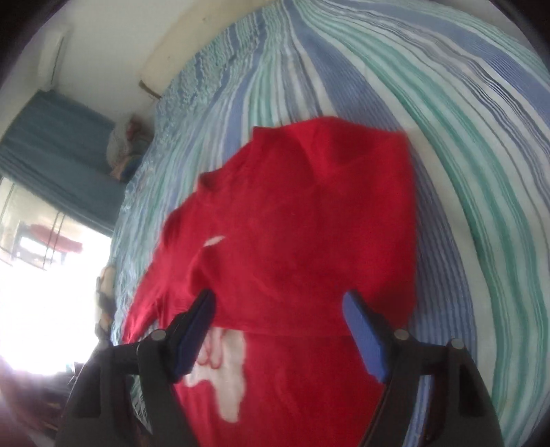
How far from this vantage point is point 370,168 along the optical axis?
0.147 meters

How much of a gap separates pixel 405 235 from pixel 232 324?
0.554 feet

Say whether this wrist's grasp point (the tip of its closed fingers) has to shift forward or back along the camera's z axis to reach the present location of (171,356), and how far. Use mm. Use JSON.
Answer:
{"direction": "back", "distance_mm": 65}

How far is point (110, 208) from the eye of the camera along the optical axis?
154.6 cm

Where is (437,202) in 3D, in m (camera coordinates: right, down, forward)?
(0.111, -0.024, 0.116)

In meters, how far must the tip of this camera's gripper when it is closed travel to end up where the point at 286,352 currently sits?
0.058

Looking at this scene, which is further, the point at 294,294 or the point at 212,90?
the point at 212,90

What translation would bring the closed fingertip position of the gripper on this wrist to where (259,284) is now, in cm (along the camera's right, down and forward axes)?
(-1.8, 0.6, 5.7)

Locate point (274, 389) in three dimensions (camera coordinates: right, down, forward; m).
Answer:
(-0.003, 0.127, 0.142)

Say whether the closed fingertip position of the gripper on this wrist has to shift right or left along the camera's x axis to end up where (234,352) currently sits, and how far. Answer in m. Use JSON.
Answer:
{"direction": "left", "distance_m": 0.043}

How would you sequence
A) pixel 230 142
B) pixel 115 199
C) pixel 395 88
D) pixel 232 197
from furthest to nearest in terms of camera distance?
pixel 115 199 > pixel 230 142 > pixel 232 197 > pixel 395 88

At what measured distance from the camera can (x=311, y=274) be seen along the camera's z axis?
15.6 centimetres

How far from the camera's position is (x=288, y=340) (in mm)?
150

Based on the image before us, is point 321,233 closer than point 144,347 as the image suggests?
No

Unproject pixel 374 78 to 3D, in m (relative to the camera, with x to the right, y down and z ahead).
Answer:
(0.110, -0.179, 0.172)

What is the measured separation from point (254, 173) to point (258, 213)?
5.5cm

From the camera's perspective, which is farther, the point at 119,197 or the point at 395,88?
the point at 119,197

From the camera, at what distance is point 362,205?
146 mm

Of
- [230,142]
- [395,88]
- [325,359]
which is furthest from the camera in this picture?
[230,142]

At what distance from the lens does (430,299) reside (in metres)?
0.103

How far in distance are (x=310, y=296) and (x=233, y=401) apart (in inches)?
5.40

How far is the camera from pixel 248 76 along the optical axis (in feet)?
1.496

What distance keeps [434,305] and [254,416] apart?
17.4 cm

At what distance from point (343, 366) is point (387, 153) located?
159mm

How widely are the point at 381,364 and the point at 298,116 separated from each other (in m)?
0.255

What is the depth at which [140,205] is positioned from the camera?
0.687 meters

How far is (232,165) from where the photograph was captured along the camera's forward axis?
0.284 m
